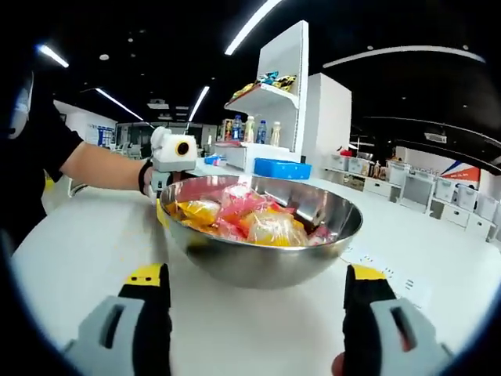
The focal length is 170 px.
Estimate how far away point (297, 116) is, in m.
0.99
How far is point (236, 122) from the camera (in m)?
1.14
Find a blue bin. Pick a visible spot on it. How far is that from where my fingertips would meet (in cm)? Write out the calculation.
Where the fingertips would meet: at (271, 256), depth: about 12.8 cm
Blue bin: at (277, 168), depth: about 78.7 cm
Forward = object depth - fingertip depth = 78.7 - 12.8 = 65.9 cm
Right of the fingertips: about 8.4 cm
Down from the fingertips: about -15.1 cm
Distance = sqrt(forward^2 + right^2 + down^2) = sqrt(65.9^2 + 8.4^2 + (-15.1)^2) = 68.1 cm
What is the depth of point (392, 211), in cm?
44.1
